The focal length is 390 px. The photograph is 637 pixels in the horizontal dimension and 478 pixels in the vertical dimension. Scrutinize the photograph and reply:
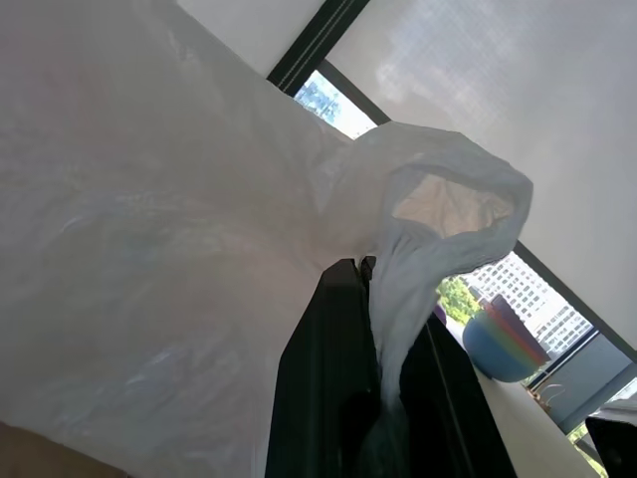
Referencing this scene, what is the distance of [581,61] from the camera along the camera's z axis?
780 mm

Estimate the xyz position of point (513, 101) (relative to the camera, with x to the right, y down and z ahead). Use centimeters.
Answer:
(40.1, -28.9, 80.4)

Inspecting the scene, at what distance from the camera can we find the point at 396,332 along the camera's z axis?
6.7cm

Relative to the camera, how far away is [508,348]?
2.023ft

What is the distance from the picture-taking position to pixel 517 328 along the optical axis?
613mm

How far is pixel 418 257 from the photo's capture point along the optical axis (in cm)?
7.2

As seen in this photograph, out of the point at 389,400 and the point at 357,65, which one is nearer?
the point at 389,400

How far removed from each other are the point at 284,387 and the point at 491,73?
2.908 ft

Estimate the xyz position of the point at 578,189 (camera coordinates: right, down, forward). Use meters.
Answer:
(0.570, -0.112, 0.853)

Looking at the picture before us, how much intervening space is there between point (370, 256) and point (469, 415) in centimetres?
3.5

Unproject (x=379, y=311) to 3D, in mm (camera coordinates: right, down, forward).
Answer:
(11, 12, 70)

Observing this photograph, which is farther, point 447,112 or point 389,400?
point 447,112

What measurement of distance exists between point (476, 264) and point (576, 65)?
935mm

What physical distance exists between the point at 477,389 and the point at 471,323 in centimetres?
66.2

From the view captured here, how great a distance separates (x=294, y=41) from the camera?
2.489 feet

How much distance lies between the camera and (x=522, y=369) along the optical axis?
24.37 inches

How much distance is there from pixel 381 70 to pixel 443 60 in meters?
0.124

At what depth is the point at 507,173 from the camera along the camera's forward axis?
0.087 metres

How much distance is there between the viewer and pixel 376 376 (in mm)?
61

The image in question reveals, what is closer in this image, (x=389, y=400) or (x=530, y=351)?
(x=389, y=400)

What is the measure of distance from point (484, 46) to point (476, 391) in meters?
0.877
